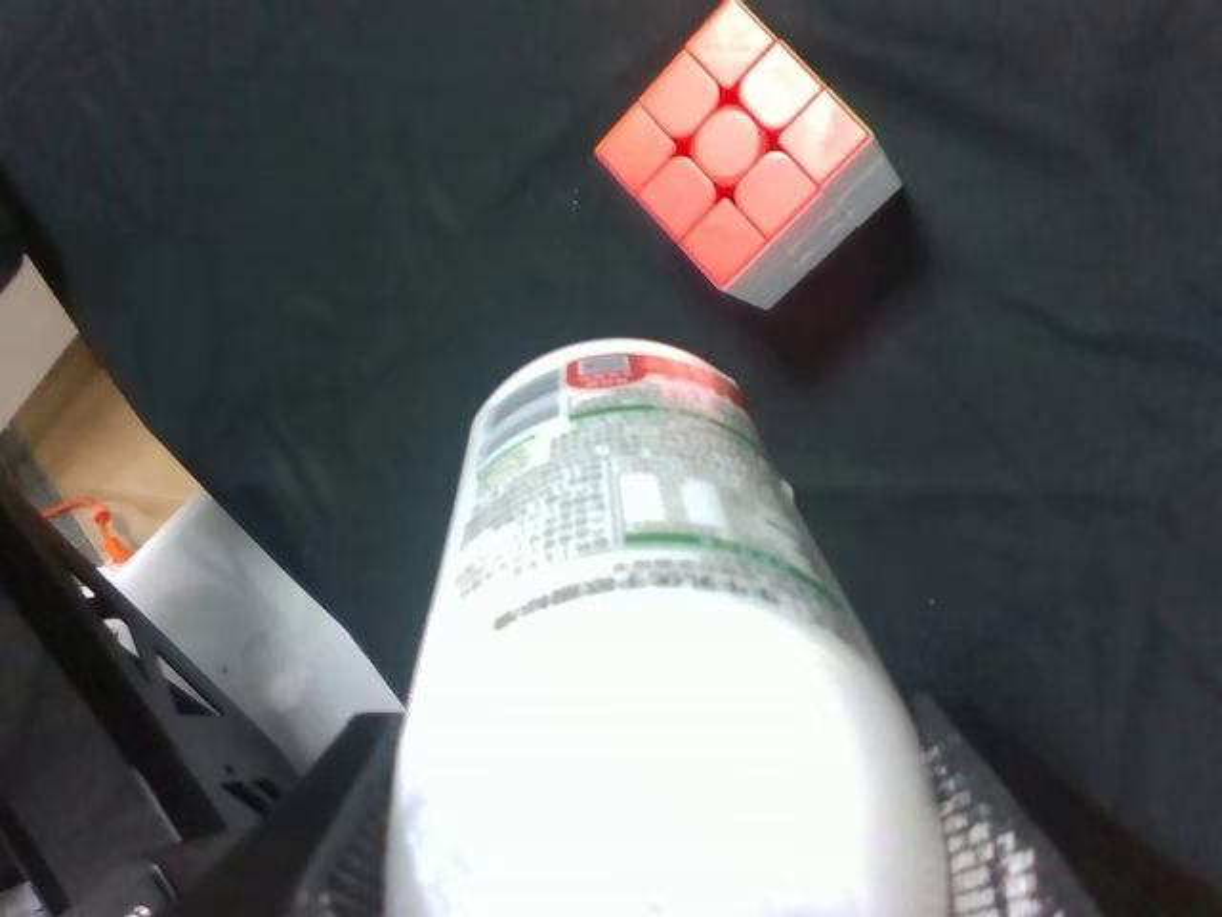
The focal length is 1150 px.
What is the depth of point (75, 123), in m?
0.467
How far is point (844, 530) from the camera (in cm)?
36.4
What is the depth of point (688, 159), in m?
0.317
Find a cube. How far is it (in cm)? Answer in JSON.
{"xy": [745, 157], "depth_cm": 31.2}
